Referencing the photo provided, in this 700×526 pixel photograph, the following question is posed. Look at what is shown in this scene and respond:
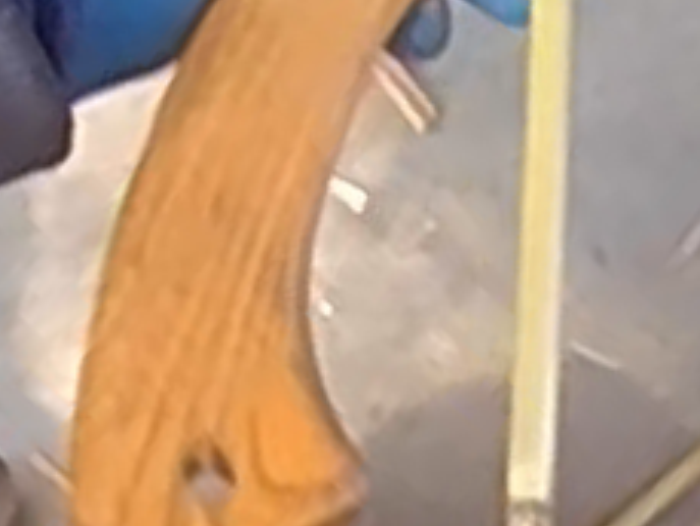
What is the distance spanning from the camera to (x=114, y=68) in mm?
427

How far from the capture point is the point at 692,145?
112.1 centimetres

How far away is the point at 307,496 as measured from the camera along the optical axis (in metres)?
0.388

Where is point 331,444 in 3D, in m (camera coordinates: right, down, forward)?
(-0.003, 0.033, 0.393)

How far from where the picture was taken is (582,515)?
1034 mm

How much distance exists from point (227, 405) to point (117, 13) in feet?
0.270

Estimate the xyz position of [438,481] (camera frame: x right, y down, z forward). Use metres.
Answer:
(0.042, 0.104, 1.017)

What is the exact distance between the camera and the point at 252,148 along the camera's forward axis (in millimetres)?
412

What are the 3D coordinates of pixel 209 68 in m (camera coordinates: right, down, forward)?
(-0.028, -0.039, 0.421)

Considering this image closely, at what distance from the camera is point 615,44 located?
114.7 cm

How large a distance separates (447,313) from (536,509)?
666 mm

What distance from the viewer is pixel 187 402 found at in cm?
39.3

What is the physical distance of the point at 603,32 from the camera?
1156 millimetres

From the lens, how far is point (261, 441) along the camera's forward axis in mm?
392
